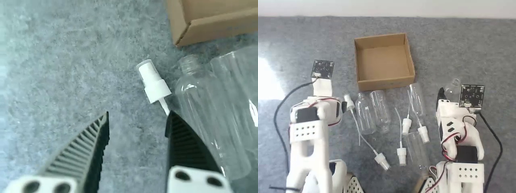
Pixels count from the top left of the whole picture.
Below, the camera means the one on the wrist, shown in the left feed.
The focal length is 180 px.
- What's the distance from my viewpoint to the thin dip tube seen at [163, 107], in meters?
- 0.187 meters
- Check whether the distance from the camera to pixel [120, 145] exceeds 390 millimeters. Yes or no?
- no
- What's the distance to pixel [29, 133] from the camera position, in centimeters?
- 22.7 centimeters
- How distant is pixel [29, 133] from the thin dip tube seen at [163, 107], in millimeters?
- 168 millimeters
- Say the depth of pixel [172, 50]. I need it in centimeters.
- 20.8 centimeters
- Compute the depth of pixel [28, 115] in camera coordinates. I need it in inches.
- 9.0 inches
